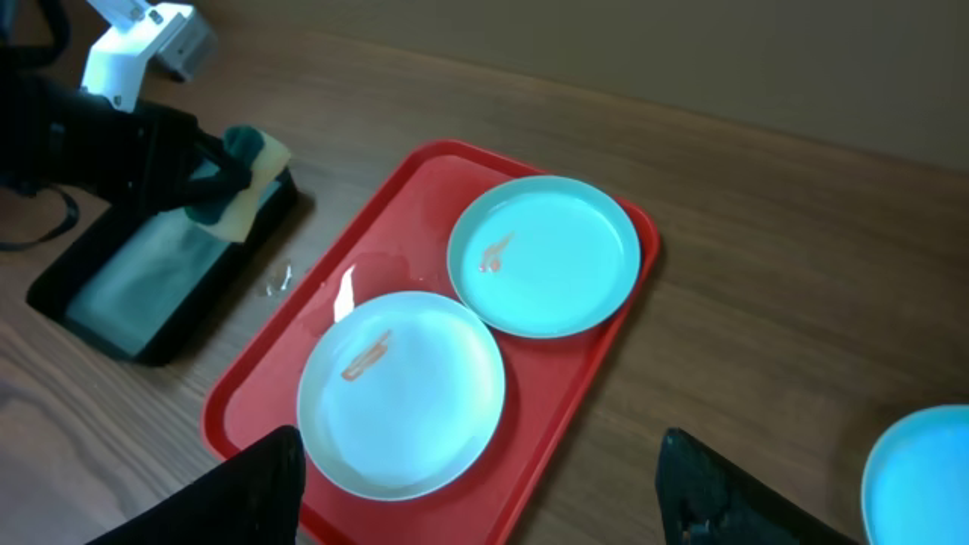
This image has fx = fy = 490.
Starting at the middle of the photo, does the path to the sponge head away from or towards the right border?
away from

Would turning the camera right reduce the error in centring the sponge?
no

